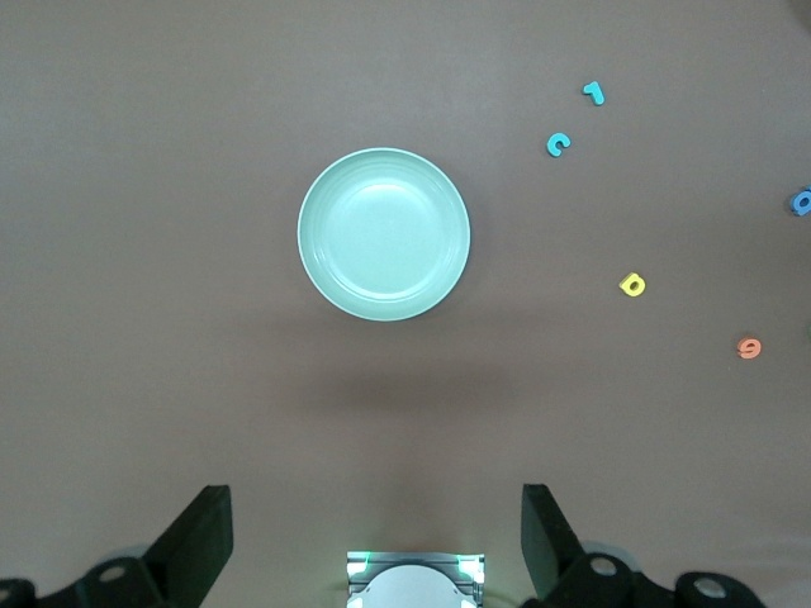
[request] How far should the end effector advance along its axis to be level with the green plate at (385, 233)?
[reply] Around 426 mm forward.
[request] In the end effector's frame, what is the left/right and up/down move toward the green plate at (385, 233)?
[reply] Go 18 mm left and 115 mm up.
